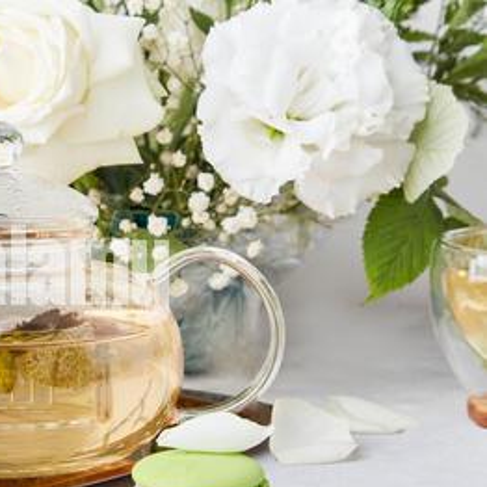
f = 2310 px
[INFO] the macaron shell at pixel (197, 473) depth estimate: 799 mm
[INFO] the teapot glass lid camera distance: 838 mm
